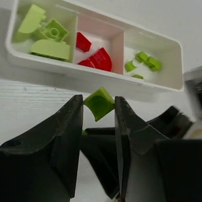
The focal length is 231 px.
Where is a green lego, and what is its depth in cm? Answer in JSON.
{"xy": [99, 102], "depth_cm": 15.1}
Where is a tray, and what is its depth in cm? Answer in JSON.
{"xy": [99, 73], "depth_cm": 31.1}
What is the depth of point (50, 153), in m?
0.07
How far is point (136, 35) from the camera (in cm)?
39.5
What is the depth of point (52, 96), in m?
0.33
